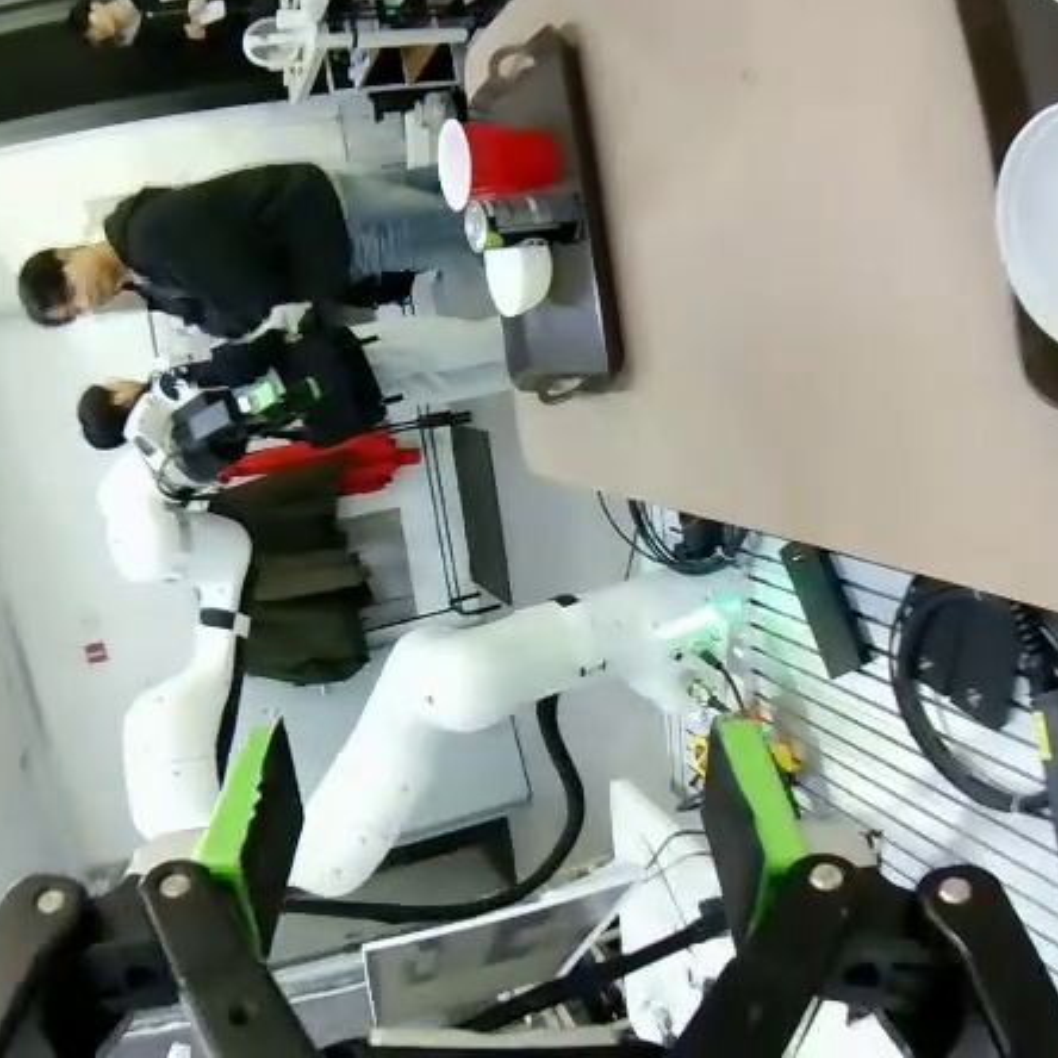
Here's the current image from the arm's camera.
What is the maximum extent of the red cup @ (489,163) (centimetres)? Answer in JSON.
=> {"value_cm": 12.9}
